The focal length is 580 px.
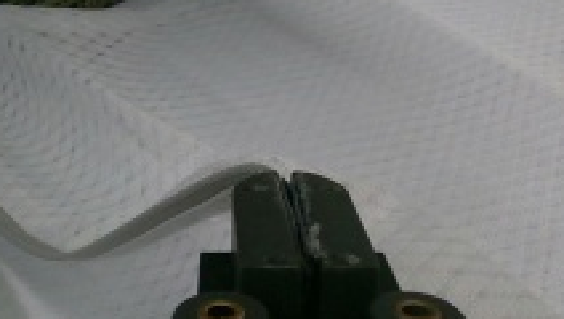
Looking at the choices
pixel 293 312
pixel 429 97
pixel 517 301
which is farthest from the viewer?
pixel 429 97

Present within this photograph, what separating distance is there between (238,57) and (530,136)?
11.8 cm

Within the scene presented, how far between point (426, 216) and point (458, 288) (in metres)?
0.027

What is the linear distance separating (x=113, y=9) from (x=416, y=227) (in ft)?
0.559

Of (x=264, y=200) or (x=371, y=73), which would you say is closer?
(x=264, y=200)

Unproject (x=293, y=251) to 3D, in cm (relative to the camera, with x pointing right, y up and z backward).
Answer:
(0.2, -1.3, -8.2)

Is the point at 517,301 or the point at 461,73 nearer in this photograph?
the point at 517,301

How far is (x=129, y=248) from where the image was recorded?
0.177 metres

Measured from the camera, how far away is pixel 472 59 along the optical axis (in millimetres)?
242

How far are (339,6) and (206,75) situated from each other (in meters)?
0.073

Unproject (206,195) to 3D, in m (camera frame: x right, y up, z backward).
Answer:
(-0.023, -0.011, -0.172)

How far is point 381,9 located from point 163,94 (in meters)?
0.107

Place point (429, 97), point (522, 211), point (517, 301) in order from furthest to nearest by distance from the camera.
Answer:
point (429, 97) → point (522, 211) → point (517, 301)

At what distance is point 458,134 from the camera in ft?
0.706

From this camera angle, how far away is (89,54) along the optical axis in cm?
23.8

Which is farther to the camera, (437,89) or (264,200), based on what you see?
(437,89)

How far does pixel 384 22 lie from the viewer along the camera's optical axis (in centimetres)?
26.0

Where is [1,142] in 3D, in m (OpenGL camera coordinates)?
(-0.105, 0.006, -0.211)

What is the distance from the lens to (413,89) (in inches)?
9.10

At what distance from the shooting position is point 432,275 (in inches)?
6.88

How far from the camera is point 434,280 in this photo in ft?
0.570

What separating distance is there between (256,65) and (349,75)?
0.125 ft

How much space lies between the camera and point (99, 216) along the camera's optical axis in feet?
0.612
